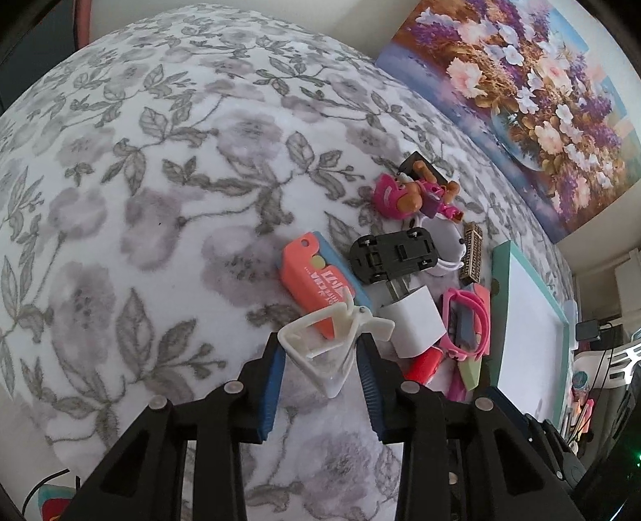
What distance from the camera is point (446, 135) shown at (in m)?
0.350

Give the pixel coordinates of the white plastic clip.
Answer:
(332, 342)

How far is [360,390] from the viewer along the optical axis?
0.160 meters

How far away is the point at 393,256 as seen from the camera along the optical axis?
7.20 inches

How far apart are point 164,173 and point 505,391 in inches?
16.28

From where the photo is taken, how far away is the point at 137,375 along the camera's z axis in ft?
0.367

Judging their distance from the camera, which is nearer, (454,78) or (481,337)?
(481,337)

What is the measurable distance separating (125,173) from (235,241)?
0.373 feet

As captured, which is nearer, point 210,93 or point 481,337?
point 481,337

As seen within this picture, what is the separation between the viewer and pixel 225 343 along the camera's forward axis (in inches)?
5.54

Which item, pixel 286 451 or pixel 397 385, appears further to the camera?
pixel 286 451

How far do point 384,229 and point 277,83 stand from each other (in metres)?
0.215

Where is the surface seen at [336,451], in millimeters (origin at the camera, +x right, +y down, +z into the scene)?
(11, 130, 137)

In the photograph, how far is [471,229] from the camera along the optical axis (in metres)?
0.256

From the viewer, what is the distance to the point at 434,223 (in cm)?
22.3

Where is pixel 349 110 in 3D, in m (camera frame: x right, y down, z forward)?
(0.035, -0.183, 0.268)

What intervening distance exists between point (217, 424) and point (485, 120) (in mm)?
559

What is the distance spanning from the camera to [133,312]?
0.407ft

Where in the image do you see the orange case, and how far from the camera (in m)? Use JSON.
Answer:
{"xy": [315, 281], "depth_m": 0.154}
